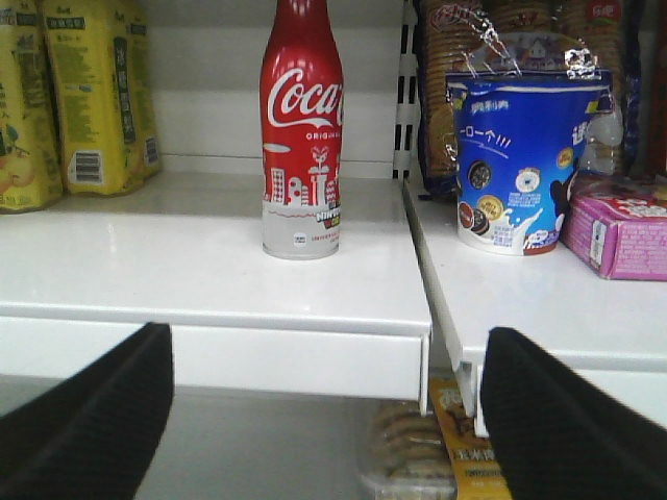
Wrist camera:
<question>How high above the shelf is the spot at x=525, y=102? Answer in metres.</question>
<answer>0.098</answer>
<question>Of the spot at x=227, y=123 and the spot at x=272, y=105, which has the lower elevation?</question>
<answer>spot at x=227, y=123</answer>
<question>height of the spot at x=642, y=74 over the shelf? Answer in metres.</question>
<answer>0.110</answer>
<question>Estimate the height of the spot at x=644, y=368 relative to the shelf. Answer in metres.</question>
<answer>0.000</answer>
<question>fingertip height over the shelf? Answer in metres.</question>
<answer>0.053</answer>
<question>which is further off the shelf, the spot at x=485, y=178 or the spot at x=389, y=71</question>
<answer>spot at x=389, y=71</answer>
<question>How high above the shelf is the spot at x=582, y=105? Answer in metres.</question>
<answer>0.096</answer>
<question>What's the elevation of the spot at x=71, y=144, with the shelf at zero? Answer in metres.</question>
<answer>0.048</answer>
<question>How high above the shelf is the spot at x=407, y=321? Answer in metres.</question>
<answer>0.000</answer>
